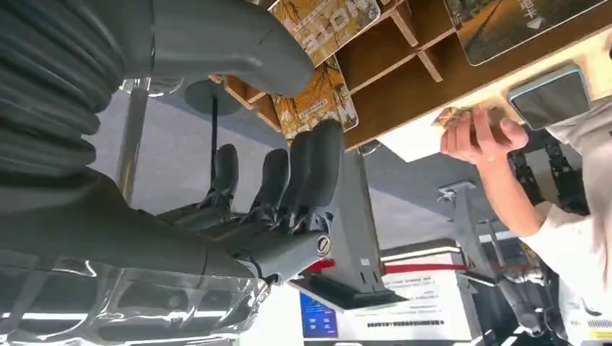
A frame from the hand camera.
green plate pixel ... green plate not found
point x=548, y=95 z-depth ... 41.0 cm
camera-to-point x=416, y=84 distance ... 19.1 cm
